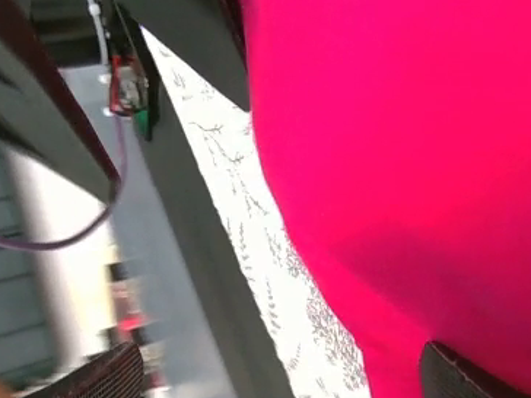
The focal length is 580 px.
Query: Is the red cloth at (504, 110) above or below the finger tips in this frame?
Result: above
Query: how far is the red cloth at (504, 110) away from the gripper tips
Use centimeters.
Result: 7.9
